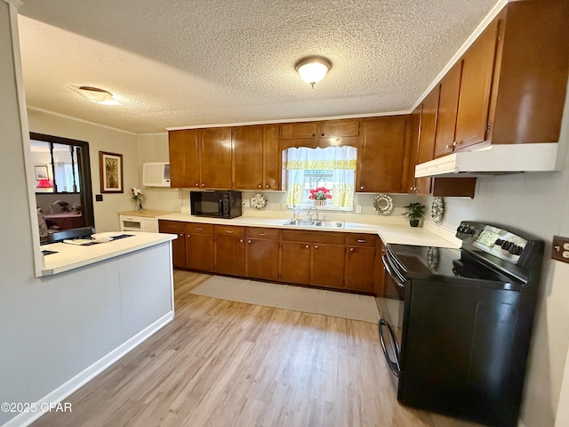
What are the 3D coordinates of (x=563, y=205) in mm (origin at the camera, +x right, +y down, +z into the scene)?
(1328, -36, 1138)

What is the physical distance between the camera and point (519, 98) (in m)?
1.18

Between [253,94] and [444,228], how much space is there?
2407mm

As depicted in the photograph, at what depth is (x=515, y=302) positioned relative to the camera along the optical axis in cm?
130

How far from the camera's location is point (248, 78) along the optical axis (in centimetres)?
209

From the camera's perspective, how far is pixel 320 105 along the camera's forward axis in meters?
2.73

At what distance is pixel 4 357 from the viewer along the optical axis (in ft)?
4.16

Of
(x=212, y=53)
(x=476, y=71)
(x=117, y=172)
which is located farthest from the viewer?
(x=117, y=172)

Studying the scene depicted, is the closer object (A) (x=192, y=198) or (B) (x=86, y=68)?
(B) (x=86, y=68)

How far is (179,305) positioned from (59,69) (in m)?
2.44

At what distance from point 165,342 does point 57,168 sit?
359 centimetres

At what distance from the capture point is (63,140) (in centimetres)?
336

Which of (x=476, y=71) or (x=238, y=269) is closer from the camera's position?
(x=476, y=71)

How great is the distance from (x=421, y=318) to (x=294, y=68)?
197 cm

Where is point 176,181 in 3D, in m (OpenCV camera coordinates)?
(-1.80, -0.53, 3.98)

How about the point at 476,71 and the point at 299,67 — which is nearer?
the point at 476,71

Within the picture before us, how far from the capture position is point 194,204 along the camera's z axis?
3.86 metres

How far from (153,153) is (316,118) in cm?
313

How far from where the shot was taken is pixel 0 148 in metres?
1.22

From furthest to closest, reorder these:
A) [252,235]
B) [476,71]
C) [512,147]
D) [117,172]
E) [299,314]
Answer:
[117,172] → [252,235] → [299,314] → [476,71] → [512,147]

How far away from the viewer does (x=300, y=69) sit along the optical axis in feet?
5.92

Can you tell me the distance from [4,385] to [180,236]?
8.19ft

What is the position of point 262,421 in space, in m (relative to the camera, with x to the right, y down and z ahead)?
(-0.13, 1.22, 1.41)
